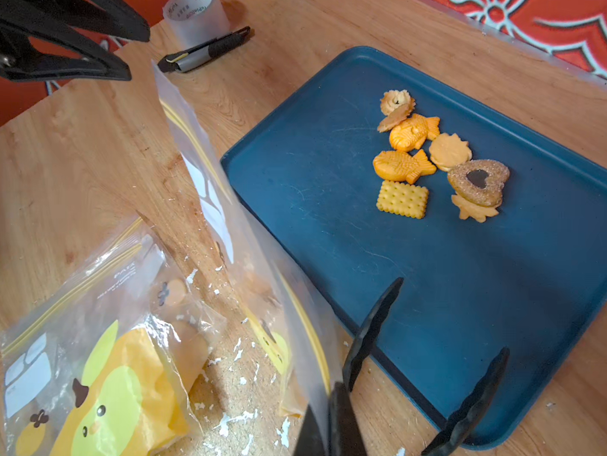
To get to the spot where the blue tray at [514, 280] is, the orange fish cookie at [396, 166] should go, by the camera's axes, 9.3 centimeters to the right, 10.5 centimeters down and 4.6 centimeters back.
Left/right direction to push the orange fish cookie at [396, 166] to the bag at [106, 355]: left.
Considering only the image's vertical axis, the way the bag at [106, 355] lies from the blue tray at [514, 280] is down.
